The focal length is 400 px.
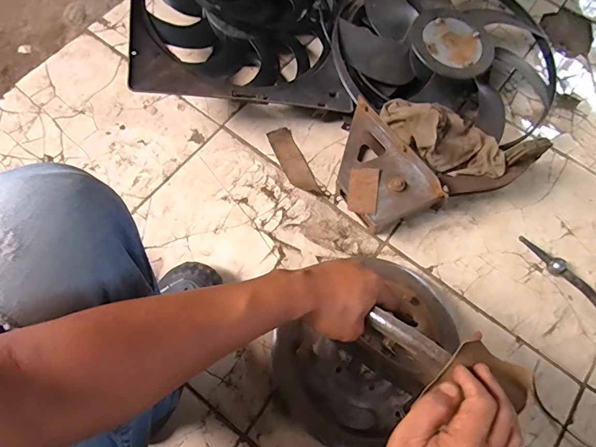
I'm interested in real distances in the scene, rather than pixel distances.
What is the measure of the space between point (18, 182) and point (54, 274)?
0.220 feet

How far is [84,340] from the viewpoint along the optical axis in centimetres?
25.8

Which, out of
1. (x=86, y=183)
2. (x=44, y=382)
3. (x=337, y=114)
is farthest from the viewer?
(x=337, y=114)

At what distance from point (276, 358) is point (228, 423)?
12.3 centimetres

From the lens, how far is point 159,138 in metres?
0.802

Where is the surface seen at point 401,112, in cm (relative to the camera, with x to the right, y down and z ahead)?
(18.0, -19.5, 70.6)

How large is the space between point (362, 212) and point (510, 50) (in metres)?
0.529

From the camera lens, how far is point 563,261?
0.722 meters

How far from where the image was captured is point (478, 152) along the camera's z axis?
0.727 meters

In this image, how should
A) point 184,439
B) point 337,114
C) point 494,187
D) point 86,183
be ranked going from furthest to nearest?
point 337,114 > point 494,187 > point 184,439 > point 86,183

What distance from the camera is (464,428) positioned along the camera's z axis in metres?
0.311

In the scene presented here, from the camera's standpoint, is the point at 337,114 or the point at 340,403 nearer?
the point at 340,403

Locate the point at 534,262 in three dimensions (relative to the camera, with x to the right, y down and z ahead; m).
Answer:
(0.436, 0.071, 0.746)

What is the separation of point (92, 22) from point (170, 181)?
0.415 m

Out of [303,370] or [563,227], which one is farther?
[563,227]

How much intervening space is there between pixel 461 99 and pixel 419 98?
0.128 metres

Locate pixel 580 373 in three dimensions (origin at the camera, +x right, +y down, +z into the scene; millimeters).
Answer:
(476, 252, 681)

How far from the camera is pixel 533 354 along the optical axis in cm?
68.8

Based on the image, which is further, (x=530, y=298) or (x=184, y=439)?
(x=530, y=298)

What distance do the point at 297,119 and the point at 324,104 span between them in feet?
0.238

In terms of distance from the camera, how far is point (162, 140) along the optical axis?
0.800 metres

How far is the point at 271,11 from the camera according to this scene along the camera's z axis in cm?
80.8

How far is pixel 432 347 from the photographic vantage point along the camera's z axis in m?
0.371
